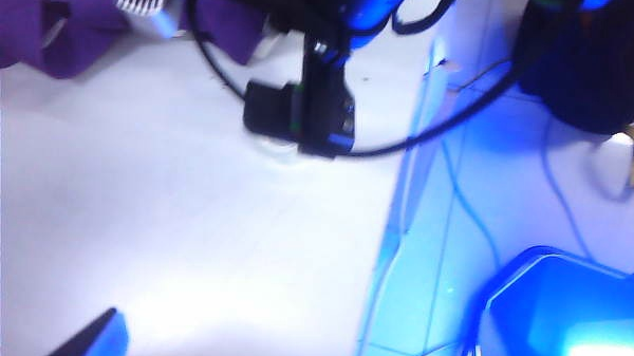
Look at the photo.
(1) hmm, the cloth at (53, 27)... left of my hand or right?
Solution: left
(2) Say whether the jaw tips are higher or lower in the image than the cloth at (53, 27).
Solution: lower
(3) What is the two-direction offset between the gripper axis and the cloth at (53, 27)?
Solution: 209 mm to the left and 31 mm down
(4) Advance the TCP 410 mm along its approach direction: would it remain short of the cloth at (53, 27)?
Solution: nope
